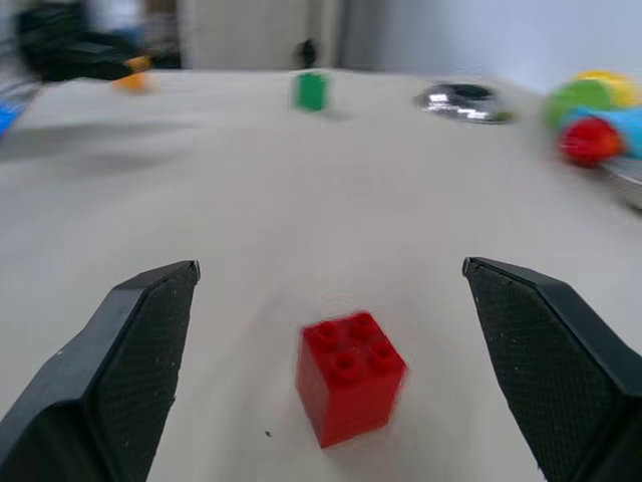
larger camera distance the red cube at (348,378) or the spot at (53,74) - The spot at (53,74)
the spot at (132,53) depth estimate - 37.2 centimetres
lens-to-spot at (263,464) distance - 15.2 centimetres
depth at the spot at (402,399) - 17.8 centimetres
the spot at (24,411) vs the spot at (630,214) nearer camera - The spot at (24,411)
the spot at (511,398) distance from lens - 8.1 centimetres
